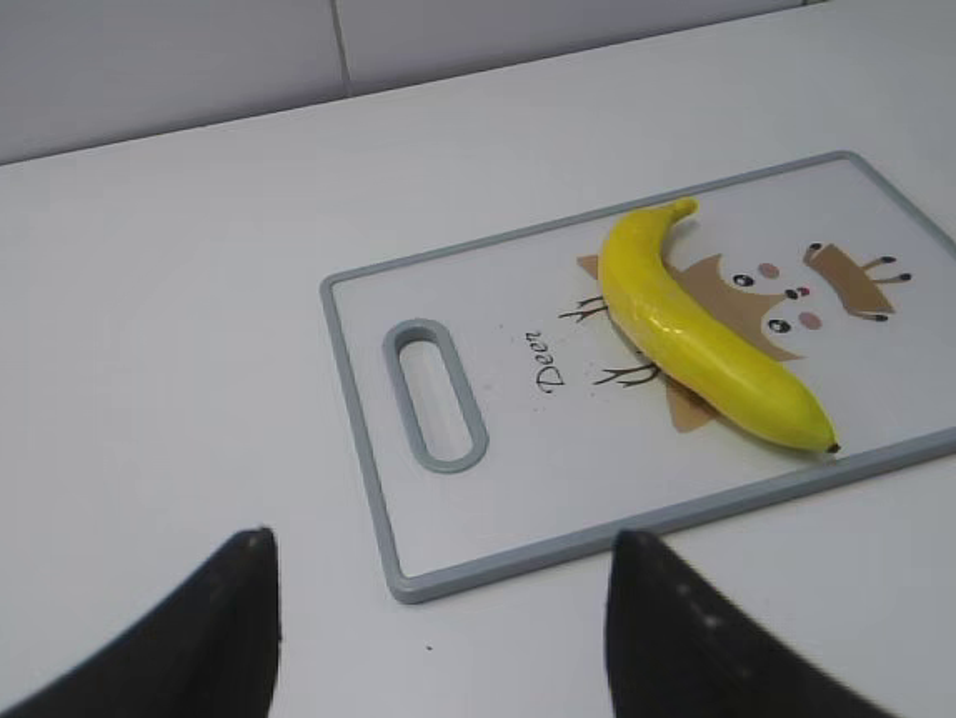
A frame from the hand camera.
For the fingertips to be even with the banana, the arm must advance 11.5 inches.
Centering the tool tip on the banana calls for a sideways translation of 5.0 inches right.
